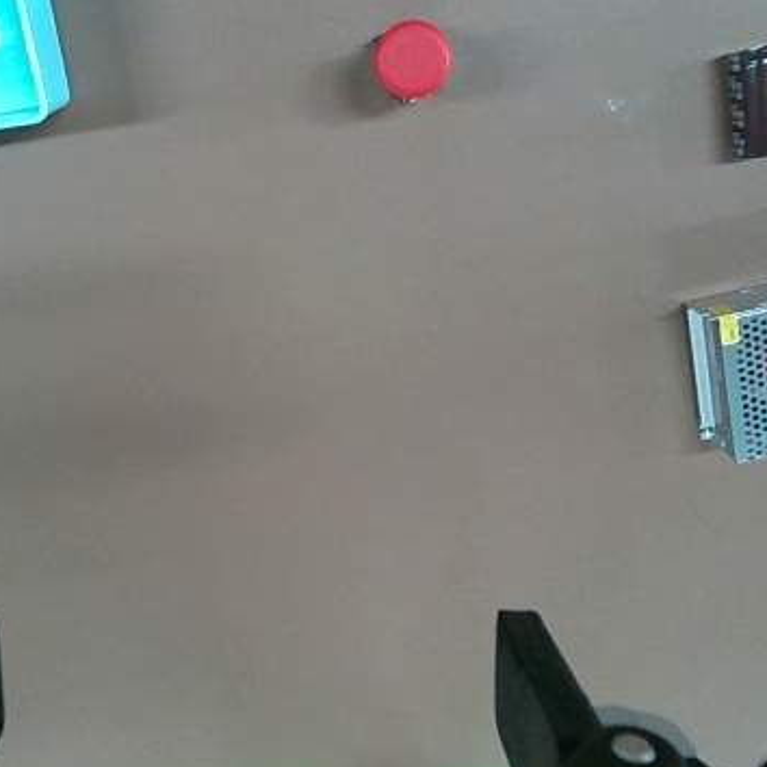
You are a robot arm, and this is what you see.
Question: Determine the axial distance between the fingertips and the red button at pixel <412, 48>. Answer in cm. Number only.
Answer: 27.6

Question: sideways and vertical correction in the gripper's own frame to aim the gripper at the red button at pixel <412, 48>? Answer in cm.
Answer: right by 6.4 / up by 17.4

